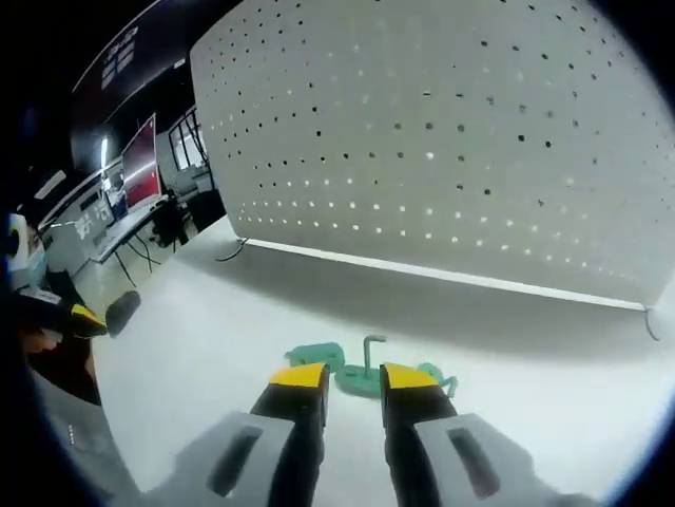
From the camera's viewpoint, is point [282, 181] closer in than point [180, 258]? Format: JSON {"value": true}
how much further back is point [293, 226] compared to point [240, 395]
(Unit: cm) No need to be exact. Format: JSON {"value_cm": 14}
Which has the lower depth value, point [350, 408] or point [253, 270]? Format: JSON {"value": "point [350, 408]"}
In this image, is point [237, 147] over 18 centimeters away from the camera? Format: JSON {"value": true}
